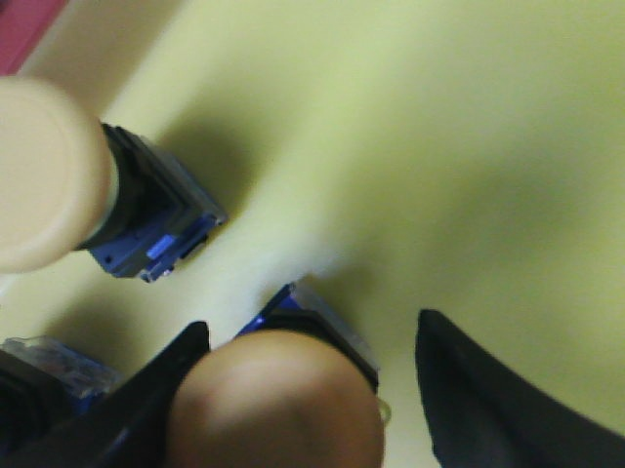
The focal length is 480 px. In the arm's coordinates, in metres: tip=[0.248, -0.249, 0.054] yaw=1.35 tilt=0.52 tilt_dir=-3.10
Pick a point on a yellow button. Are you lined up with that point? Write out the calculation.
Yellow button: pixel (278, 400)
Going straight down, the gripper lands at: (321, 354)
Error right in the image ≈ -0.001 m
Error up in the image ≈ -0.002 m
Image right, in the arm's axes = (cos(yaw), sin(yaw)) = (cos(1.35), sin(1.35)) = (0.219, 0.976)
Image up, in the arm's axes = (-sin(yaw), cos(yaw)) = (-0.976, 0.219)
Move = error right × image right + error up × image up = -0.001 × (0.219, 0.976) + (-0.002) × (-0.976, 0.219) = (0.002, -0.001) m
Target = tip + move = (0.248, -0.249) + (0.002, -0.001) = (0.250, -0.250) m
Distance to move = √(0.002² + (-0.001)²) = 0.002 m
Lined up (within 0.02 m)? 0.002 < 0.02, so yes
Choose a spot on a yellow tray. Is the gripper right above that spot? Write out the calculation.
Yellow tray: pixel (469, 146)
Going straight down, the gripper lands at: (321, 354)
Error right in the image ≈ 0.045 m
Error up in the image ≈ 0.061 m
Image right, in the arm's axes = (cos(yaw), sin(yaw)) = (cos(1.35), sin(1.35)) = (0.219, 0.976)
Image up, in the arm's axes = (-sin(yaw), cos(yaw)) = (-0.976, 0.219)
Move = error right × image right + error up × image up = 0.045 × (0.219, 0.976) + 0.061 × (-0.976, 0.219) = (-0.050, 0.057) m
Target = tip + move = (0.248, -0.249) + (-0.050, 0.057) = (0.198, -0.192) m
Distance to move = √((-0.050)² + 0.057²) = 0.076 m
Lined up (within 0.02 m)? 0.076 ≥ 0.02, so no
